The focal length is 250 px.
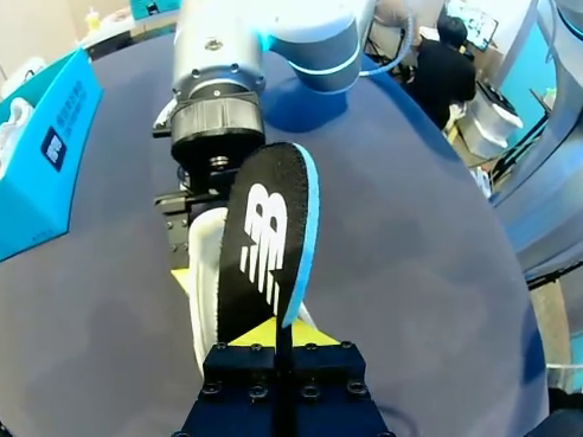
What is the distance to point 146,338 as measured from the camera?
20.6 cm

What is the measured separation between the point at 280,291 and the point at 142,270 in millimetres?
214

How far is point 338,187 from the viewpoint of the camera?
0.31 m

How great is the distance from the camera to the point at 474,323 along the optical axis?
236 mm

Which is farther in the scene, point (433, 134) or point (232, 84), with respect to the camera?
point (433, 134)

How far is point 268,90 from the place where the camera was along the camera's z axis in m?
0.40

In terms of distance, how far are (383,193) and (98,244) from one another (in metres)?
0.37

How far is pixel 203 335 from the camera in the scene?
6.11 inches

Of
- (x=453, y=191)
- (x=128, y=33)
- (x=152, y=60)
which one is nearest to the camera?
(x=453, y=191)

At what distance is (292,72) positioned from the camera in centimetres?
43.8

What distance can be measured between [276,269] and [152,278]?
20.3 centimetres

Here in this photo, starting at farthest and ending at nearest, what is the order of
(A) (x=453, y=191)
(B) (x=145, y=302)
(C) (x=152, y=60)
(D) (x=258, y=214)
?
(C) (x=152, y=60), (A) (x=453, y=191), (B) (x=145, y=302), (D) (x=258, y=214)

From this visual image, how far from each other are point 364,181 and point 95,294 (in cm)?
36.7

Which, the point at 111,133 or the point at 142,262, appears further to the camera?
the point at 111,133

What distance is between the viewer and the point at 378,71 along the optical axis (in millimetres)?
458

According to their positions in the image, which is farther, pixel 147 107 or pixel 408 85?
pixel 408 85

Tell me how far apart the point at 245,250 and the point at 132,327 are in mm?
199

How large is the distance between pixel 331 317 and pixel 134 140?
1.240ft

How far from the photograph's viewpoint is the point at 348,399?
0.06 meters

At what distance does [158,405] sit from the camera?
6.79 inches

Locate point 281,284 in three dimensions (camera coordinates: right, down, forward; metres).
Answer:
(-0.004, 0.027, 0.099)

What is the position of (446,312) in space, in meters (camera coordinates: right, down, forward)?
(0.186, 0.111, 0.244)

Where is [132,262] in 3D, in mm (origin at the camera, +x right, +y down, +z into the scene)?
(-182, 50, 242)
